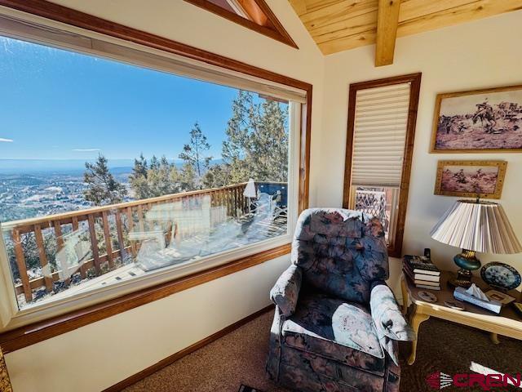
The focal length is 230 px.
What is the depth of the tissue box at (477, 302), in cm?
143.0
